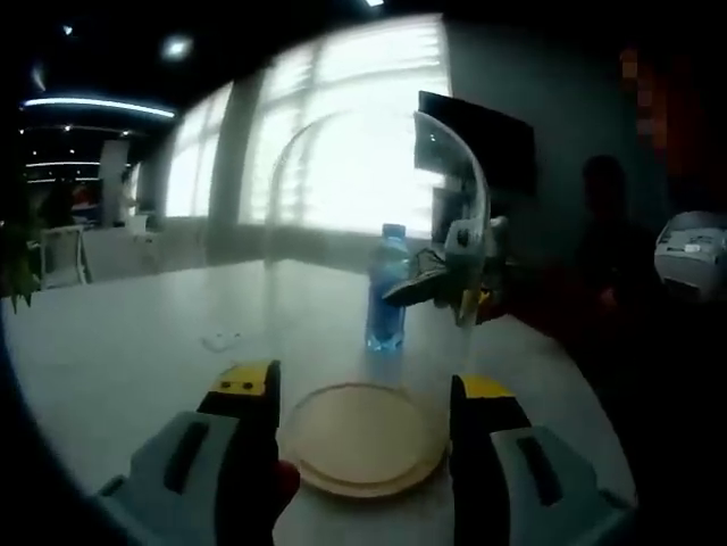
Query: Please report the distance between the lens and pixel (x=468, y=72).
Result: 1058mm
Query: Can you tell me whether pixel (x=234, y=209) or pixel (x=570, y=200) is closer to the camera?
Result: pixel (x=570, y=200)
Query: How much distance lies between pixel (x=468, y=72) and pixel (x=570, y=200), point to point?
Result: 998mm
Query: Which is nearer in depth, pixel (x=239, y=242) or pixel (x=469, y=346)?
Result: pixel (x=469, y=346)
